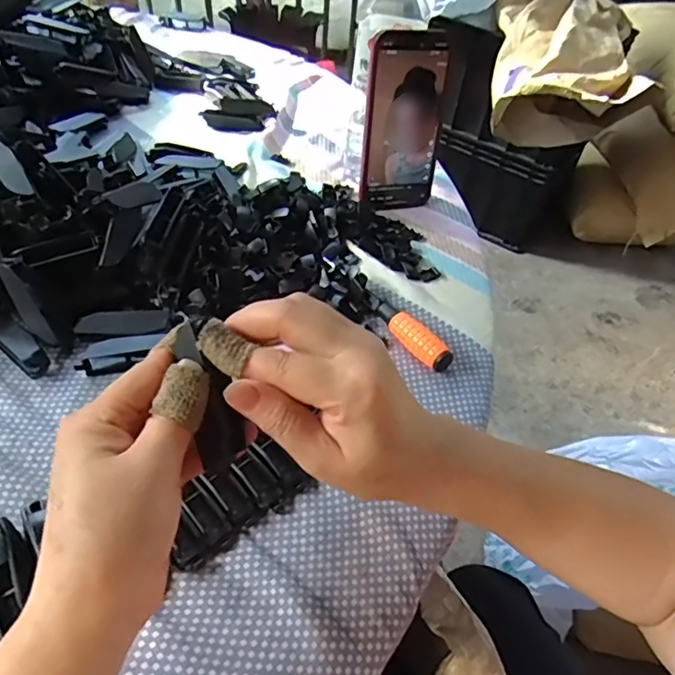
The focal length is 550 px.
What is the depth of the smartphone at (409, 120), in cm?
51.7
